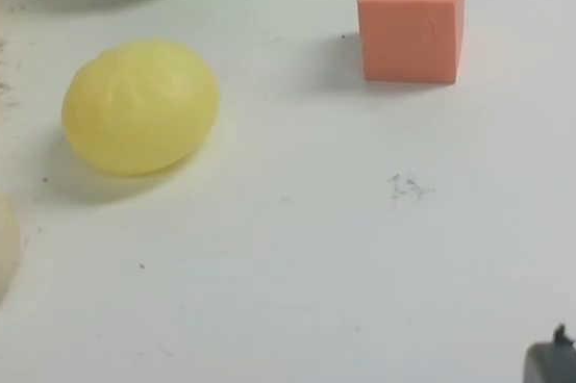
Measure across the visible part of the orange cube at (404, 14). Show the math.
True span: about 3.5 cm
Edges: (359, 13), (463, 17)
Span in pixels = sqrt((463 - 359)^2 + (17 - 13)^2) = 104 px
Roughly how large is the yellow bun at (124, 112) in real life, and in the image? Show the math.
True span: about 5.2 cm
Edges: (65, 132), (214, 83)
Span in pixels = sqrt((214 - 65)^2 + (132 - 83)^2) = 157 px
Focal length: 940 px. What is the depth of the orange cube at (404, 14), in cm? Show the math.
Distance = focal length * true span / span in pixels = 940 * 3.5 / 104 = 31.6 cm
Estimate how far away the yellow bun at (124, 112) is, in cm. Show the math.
Distance = focal length * true span / span in pixels = 940 * 5.2 / 157 = 31.1 cm
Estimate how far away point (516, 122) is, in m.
0.317
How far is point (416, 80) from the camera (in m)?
0.340
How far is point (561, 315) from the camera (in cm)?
25.8
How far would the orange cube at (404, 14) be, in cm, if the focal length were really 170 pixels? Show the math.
Distance = focal length * true span / span in pixels = 170 * 3.5 / 104 = 5.7 cm
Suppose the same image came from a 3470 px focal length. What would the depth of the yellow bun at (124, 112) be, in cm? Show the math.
Distance = focal length * true span / span in pixels = 3470 * 5.2 / 157 = 114.9 cm
